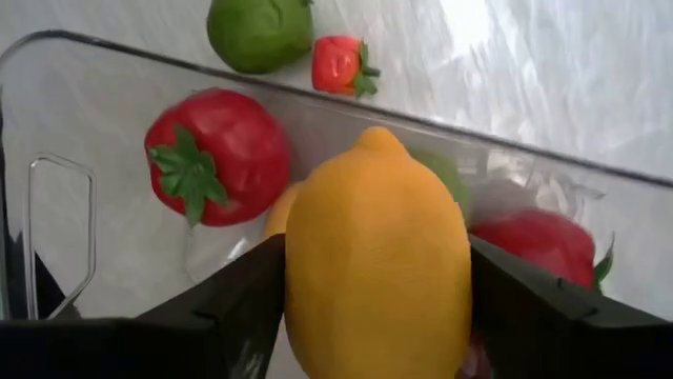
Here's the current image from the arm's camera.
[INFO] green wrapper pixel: Not in the image.
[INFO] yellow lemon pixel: (379, 264)
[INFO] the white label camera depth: Not in view.
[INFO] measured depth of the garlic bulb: No garlic bulb in view.
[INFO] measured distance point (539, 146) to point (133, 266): 277 mm.
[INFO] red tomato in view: Yes.
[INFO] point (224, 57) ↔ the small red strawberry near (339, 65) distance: 55 mm.
